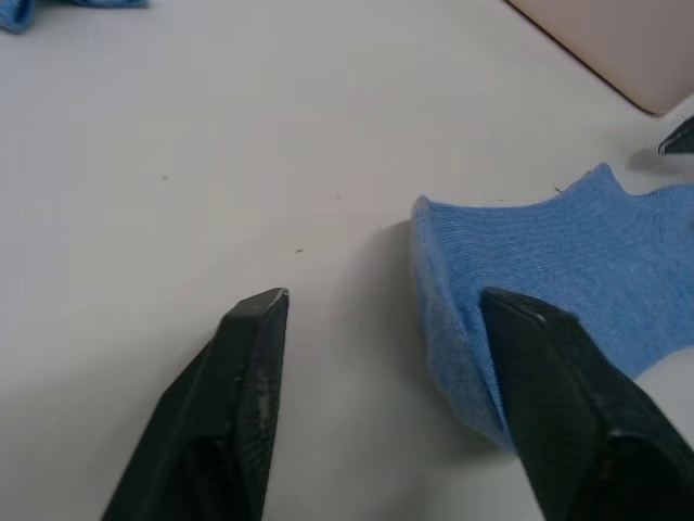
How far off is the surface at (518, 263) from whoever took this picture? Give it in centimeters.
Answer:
Approx. 13.7 cm
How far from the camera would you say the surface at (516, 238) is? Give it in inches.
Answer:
Approx. 5.7 in
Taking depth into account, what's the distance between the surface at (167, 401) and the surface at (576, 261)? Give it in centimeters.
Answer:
Approx. 13.9 cm
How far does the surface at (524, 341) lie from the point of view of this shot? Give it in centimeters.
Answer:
Approx. 7.6 cm
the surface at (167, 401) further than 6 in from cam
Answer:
No
